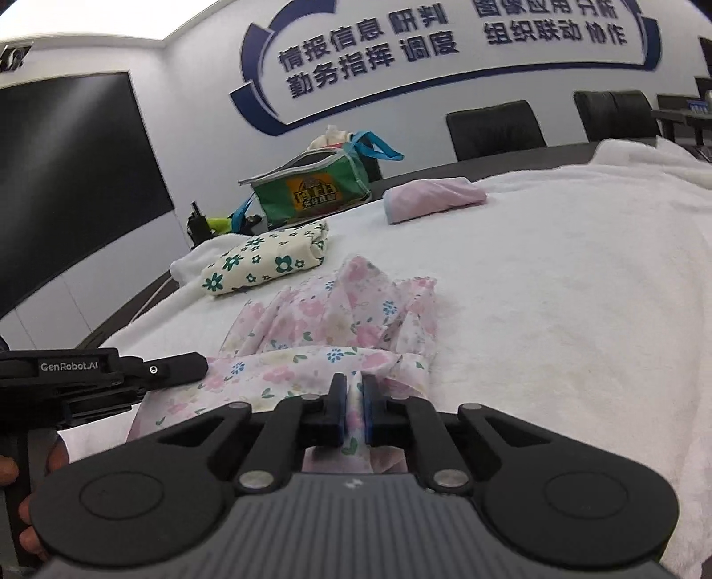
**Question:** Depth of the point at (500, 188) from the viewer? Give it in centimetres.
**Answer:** 51.4 centimetres

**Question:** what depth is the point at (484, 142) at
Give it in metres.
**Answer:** 1.470 metres

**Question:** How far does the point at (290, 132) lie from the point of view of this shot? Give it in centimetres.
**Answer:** 259.7 centimetres

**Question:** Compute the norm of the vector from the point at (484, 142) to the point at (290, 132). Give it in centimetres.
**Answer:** 179.6 centimetres

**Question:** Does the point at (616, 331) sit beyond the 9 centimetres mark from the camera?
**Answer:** Yep

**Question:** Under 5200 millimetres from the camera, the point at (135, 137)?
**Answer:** Yep

